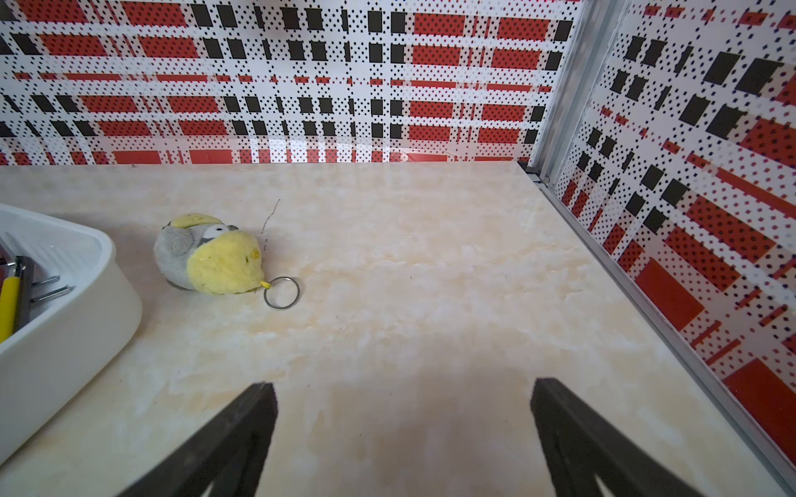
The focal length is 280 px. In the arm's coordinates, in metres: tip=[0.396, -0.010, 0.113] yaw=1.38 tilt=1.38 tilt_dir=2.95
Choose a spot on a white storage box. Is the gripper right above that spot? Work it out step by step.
White storage box: at (81, 326)
Spot straight below the gripper: (395, 496)
Gap right in the picture ~ -0.195 m
Gap up in the picture ~ 0.062 m
Picture right, in the arm's axes = (cos(yaw), sin(yaw)) = (cos(1.38), sin(1.38)) = (0.190, 0.982)
Picture up, in the arm's axes = (-sin(yaw), cos(yaw)) = (-0.982, 0.190)
Move = gap right * picture right + gap up * picture up = -0.195 * (0.190, 0.982) + 0.062 * (-0.982, 0.190) = (-0.098, -0.180) m
Goal = tip + move = (0.396, -0.010) + (-0.098, -0.180) = (0.298, -0.190) m
Distance to move = sqrt((-0.098)**2 + (-0.180)**2) = 0.205 m
Lined up (within 0.02 m)? 0.205 >= 0.02, so no
